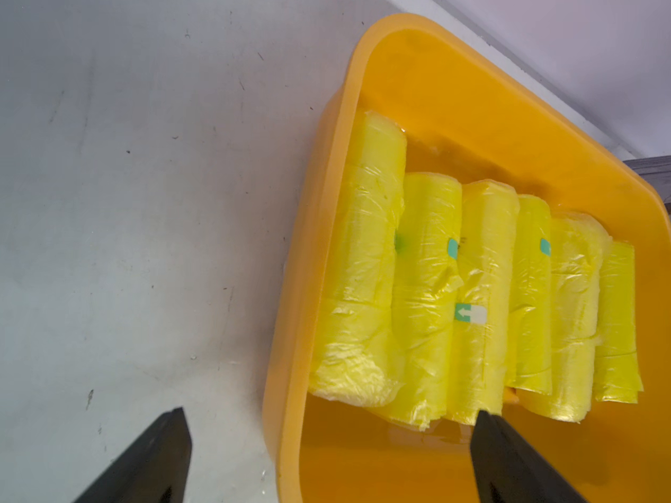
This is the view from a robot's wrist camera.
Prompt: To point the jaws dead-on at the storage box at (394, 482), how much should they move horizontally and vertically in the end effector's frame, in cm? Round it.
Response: Right by 3 cm / down by 12 cm

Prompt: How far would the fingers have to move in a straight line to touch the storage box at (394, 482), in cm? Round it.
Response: About 14 cm

